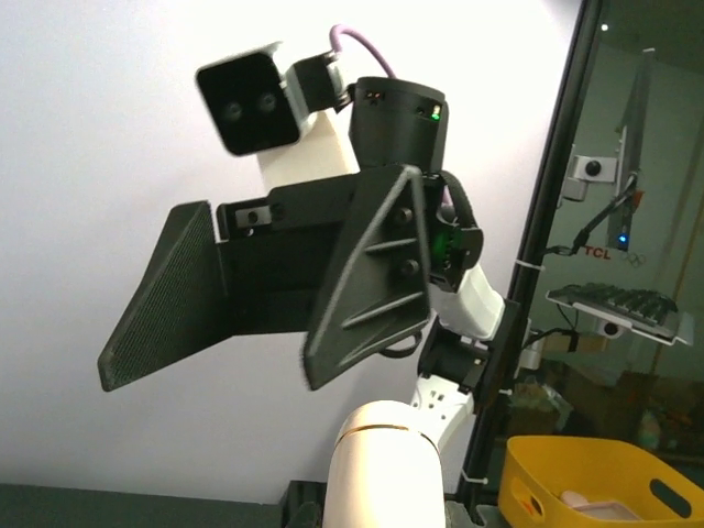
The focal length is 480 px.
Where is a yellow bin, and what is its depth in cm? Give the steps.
Location: (605, 484)
Edge pixels: (501, 482), (692, 482)
Size in pixels = 692 − 501 = 191 px
True size ≈ 32.0 cm
Distance = focal length × true size ÷ size in pixels = 480 × 32.0 ÷ 191 = 80.4 cm
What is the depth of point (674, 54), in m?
2.501
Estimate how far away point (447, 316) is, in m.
0.488
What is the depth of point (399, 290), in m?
0.192
